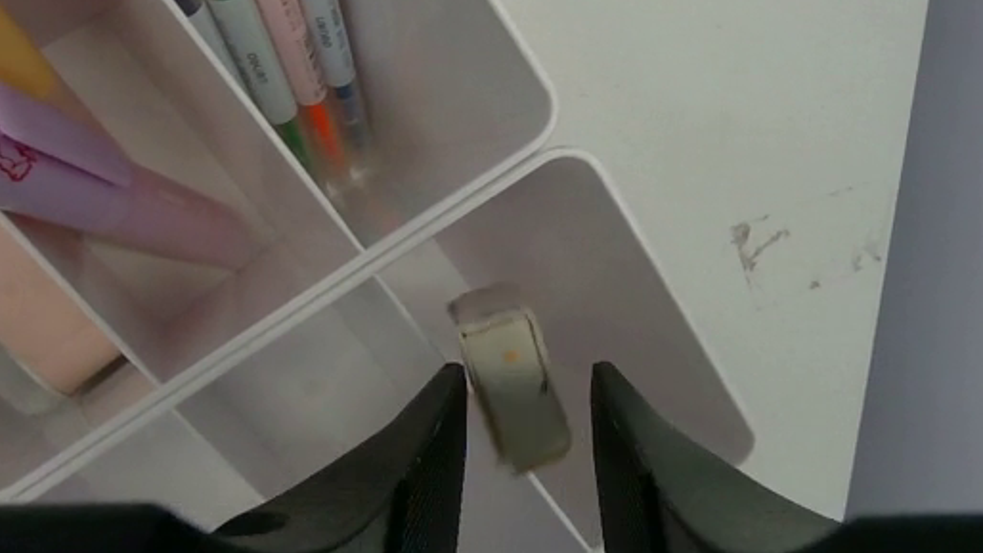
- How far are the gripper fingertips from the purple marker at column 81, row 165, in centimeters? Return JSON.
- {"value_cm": 10.1}
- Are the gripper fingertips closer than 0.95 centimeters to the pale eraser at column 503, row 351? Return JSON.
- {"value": false}
